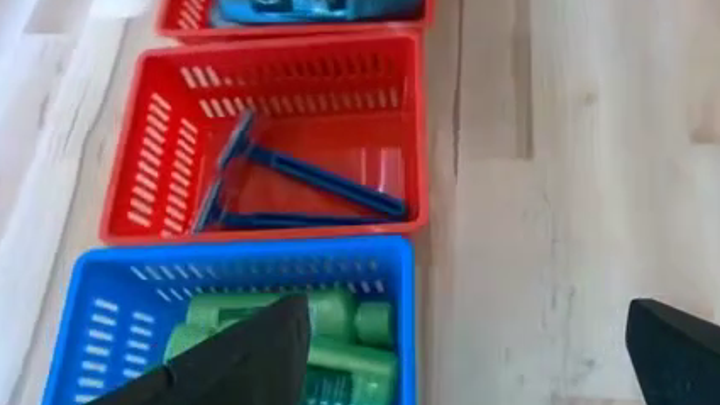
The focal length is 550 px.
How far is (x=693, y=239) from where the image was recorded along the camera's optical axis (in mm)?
273

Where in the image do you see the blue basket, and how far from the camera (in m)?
[102,336], 0.261 m

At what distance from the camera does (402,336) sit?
22.7 cm

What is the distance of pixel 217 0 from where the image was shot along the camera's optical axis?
31.4cm

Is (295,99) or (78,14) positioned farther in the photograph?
(78,14)

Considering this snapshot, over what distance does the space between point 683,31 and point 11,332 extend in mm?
434

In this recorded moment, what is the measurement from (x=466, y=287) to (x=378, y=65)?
0.13m

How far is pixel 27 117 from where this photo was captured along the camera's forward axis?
38.4 centimetres

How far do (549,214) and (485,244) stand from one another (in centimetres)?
4.0

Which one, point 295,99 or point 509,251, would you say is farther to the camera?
point 295,99

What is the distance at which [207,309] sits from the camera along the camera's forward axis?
0.871ft

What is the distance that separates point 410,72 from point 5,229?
0.847ft

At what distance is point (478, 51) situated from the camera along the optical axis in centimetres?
34.8

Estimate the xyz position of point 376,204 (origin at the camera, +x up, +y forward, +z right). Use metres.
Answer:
(-0.001, 0.303, 0.010)

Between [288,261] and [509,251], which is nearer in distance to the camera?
[288,261]

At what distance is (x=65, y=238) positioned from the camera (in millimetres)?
339

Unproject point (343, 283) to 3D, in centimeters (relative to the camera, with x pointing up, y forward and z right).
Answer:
(-3.9, 26.6, -0.8)

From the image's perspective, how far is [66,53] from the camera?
0.40m
